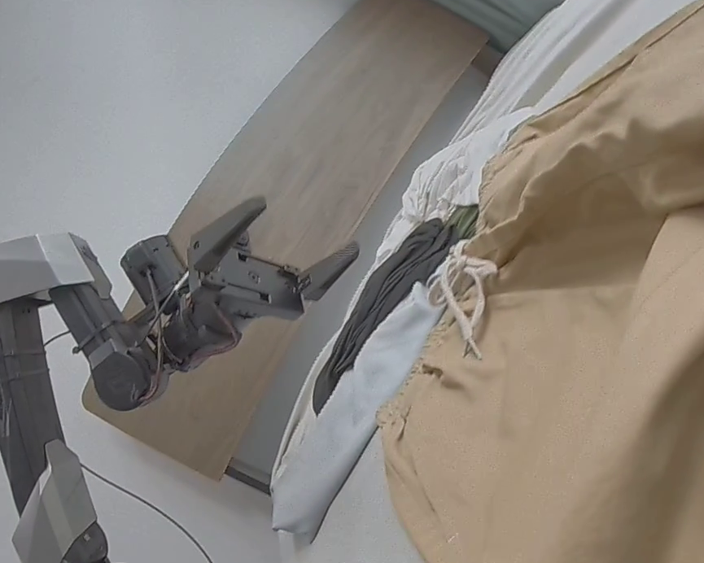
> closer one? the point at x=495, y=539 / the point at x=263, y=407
the point at x=495, y=539
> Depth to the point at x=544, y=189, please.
216 mm
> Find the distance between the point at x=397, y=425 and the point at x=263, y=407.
743 mm
